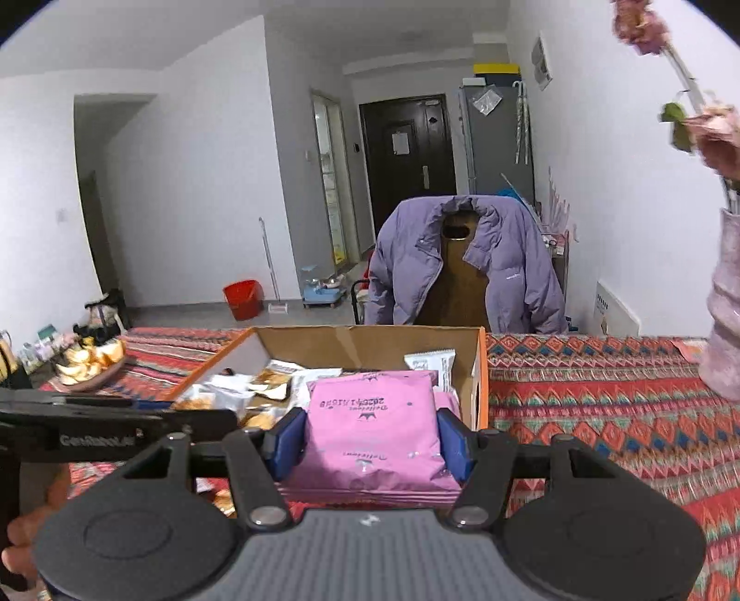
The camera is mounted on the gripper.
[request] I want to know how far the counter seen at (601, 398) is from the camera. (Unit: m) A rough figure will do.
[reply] 0.3 m.
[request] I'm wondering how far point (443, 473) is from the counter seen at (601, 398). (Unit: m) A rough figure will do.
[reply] It's about 0.3 m.
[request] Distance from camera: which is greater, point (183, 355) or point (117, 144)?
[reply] The more distant is point (117, 144).
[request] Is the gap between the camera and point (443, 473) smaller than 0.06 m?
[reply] Nope
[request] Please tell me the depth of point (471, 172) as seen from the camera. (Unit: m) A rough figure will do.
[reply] Its depth is about 2.5 m.
